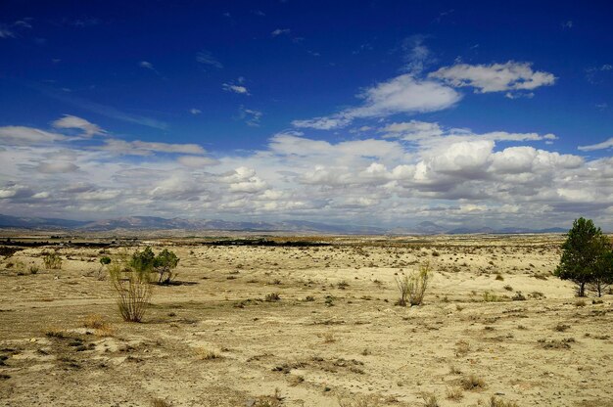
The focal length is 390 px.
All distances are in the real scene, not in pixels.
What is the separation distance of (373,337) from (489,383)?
5.24 metres

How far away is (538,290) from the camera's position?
110 feet

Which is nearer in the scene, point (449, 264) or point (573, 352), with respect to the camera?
point (573, 352)

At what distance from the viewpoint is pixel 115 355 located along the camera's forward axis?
36.4ft

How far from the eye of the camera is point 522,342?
40.8ft

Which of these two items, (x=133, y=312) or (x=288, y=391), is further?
(x=133, y=312)

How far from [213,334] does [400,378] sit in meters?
7.24

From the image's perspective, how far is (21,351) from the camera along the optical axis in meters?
10.8

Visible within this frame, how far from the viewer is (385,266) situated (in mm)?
43969

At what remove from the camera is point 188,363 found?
1070 cm

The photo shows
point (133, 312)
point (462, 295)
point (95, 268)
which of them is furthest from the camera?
point (95, 268)

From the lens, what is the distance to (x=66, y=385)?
344 inches

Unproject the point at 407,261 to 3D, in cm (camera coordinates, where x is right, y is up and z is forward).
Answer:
(1280, -736, 4947)

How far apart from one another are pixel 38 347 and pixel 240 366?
598 centimetres

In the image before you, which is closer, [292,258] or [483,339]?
[483,339]

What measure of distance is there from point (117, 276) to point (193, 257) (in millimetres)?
38618

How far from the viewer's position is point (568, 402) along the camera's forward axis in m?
7.95

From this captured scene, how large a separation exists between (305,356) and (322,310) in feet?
30.4

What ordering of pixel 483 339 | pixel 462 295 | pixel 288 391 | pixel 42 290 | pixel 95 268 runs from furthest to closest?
1. pixel 95 268
2. pixel 462 295
3. pixel 42 290
4. pixel 483 339
5. pixel 288 391

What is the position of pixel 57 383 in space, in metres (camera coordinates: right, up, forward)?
(-5.64, -4.07, 8.87)

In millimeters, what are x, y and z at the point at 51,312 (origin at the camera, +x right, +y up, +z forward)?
(-11284, -4830, 17328)

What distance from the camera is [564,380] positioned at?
360 inches

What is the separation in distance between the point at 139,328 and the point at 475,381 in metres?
11.7
